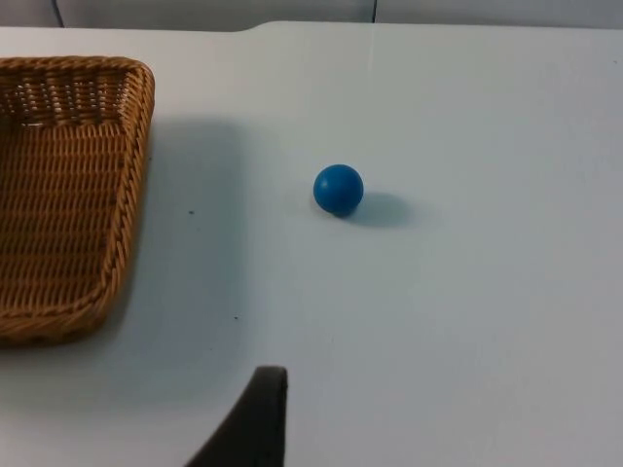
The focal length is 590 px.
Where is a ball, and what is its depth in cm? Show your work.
Position in the image: (338, 188)
Opposite edges: (327, 212), (350, 167)
Apparent span = √((350 - 327)² + (212 - 167)²) = 51 px
Physical span ≈ 4.3 cm
Depth = focal length × physical span / apparent span = 590 × 4.3 / 51 = 49.7 cm
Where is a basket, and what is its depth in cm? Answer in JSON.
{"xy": [58, 186], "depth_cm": 53.4}
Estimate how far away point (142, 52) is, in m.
0.692
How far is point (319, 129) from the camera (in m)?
0.609
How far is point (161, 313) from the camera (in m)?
0.458
